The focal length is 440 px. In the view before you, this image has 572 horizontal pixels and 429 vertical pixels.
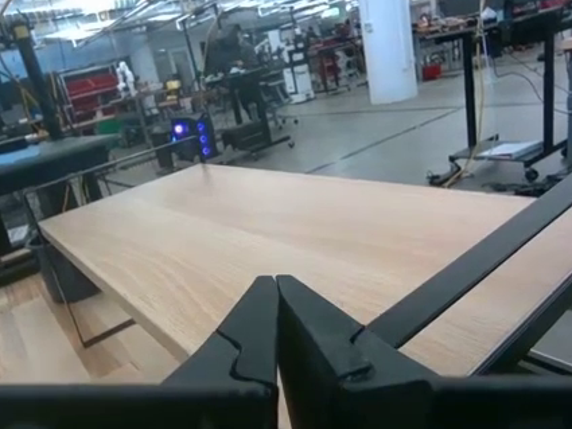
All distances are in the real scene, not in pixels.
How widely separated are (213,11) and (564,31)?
114.69 inches

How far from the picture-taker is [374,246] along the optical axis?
0.23 m

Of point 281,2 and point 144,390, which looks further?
point 281,2

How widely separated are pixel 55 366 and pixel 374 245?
1.244ft

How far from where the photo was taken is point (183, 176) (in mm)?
479

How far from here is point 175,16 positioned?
13.525ft

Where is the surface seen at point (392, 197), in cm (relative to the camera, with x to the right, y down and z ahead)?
(6.8, -1.1, 29.7)

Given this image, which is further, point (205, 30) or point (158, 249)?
point (205, 30)

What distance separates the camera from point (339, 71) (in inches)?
197.93

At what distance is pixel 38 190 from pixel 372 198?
99.9 centimetres

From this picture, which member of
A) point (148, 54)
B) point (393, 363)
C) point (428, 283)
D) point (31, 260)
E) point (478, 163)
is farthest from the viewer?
point (148, 54)

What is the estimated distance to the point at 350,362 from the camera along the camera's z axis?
0.214 feet

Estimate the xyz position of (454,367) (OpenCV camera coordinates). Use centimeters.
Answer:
(5.2, 4.8, 14.4)

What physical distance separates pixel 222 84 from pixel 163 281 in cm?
447.1

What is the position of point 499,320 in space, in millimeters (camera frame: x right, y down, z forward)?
(73, 37, 161)

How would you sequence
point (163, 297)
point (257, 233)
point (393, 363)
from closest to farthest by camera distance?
point (393, 363) < point (163, 297) < point (257, 233)

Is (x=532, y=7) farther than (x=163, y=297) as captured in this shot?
Yes

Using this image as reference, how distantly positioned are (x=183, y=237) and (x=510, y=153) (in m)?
3.22

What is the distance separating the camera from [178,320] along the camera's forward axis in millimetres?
196

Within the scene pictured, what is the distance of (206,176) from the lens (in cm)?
45.7

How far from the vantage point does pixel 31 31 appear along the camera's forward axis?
1398 millimetres

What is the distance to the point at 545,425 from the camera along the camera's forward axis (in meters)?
0.04

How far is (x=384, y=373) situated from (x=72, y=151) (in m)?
1.22
